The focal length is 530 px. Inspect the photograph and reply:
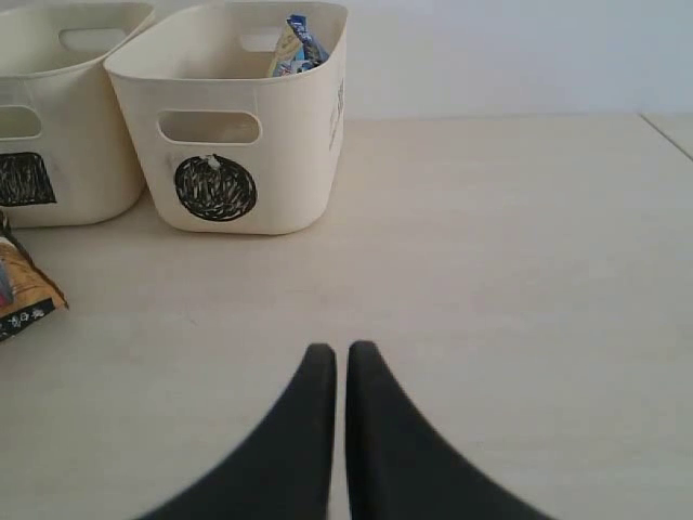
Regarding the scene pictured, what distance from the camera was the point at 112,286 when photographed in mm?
426

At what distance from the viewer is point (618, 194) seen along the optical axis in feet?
1.679

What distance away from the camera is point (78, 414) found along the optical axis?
327 millimetres

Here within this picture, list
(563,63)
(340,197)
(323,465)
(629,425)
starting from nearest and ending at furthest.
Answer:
(323,465), (629,425), (340,197), (563,63)

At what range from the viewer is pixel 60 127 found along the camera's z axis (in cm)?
43.1

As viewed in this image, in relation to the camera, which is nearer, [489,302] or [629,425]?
[629,425]

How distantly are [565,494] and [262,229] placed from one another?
29.8cm

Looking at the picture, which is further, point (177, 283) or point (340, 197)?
point (340, 197)

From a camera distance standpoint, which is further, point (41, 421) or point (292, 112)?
point (292, 112)

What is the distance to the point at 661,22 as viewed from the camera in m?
0.604

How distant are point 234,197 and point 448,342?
21.0 centimetres

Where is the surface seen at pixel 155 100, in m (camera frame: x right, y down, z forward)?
(-0.140, -0.099, 0.393)

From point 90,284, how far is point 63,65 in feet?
1.103

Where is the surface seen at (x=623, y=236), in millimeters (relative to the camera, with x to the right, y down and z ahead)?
(234, 1, 456)

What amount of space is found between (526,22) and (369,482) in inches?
25.07

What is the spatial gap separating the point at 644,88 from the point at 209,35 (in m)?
0.515

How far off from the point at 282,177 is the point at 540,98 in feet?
1.280

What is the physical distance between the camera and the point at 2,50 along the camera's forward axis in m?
0.589

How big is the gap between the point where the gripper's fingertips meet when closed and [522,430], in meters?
0.226

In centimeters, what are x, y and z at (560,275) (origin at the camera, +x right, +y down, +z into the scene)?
(16.6, 3.1, 41.7)

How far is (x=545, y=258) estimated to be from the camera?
0.436 meters

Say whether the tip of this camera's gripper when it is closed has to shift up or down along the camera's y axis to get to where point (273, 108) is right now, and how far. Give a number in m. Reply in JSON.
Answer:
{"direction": "up", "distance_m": 0.124}

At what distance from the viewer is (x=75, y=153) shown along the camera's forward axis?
1.471ft

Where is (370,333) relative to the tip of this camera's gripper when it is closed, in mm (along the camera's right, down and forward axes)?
(17, 37, 253)

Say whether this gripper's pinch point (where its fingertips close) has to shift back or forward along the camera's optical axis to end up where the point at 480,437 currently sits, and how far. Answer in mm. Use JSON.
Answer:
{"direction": "forward", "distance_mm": 184}

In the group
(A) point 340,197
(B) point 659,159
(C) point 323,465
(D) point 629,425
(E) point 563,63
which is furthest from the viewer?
(E) point 563,63

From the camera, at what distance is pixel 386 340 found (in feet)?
1.204
